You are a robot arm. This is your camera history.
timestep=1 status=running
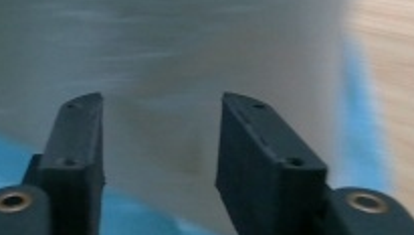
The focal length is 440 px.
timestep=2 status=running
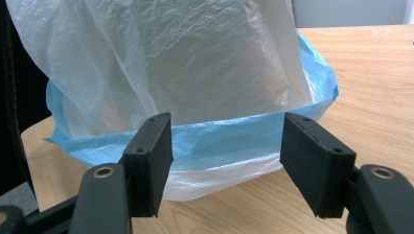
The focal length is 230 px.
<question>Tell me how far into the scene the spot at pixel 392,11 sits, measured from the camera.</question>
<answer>~1.375 m.</answer>
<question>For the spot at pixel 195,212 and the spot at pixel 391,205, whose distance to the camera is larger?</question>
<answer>The spot at pixel 195,212.</answer>
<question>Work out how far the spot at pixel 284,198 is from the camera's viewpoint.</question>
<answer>~0.188 m.</answer>
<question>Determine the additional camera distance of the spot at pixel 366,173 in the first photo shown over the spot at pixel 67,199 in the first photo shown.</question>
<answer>~0.191 m.</answer>
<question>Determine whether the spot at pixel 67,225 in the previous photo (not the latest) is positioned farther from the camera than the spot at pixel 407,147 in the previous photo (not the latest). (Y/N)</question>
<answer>N.</answer>
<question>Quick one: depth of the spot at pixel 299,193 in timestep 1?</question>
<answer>~0.085 m.</answer>
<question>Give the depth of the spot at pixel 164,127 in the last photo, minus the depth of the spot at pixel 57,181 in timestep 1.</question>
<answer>0.021 m.</answer>
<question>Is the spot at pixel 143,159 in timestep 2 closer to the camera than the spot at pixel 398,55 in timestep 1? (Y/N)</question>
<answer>Y.</answer>
